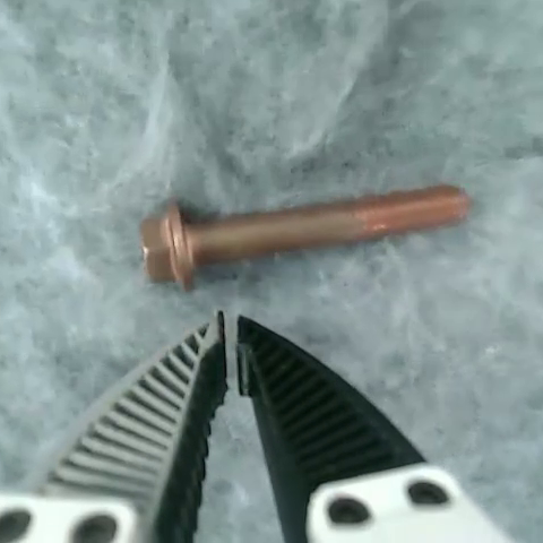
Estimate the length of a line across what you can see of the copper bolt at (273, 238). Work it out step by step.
Real span: about 7.1 cm
Edge pixels: (141, 248), (432, 228)
Span in the image = sqrt((432 - 141)^2 + (248 - 228)^2) = 292 px
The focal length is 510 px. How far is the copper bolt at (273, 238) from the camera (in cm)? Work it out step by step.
Distance = focal length * real span / span in the image = 510 * 7.1 / 292 = 12.4 cm
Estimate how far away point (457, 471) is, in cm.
15.0
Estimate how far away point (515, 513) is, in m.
0.157
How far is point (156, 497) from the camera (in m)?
0.078
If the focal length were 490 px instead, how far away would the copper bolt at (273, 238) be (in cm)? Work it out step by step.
Distance = focal length * real span / span in the image = 490 * 7.1 / 292 = 11.9 cm
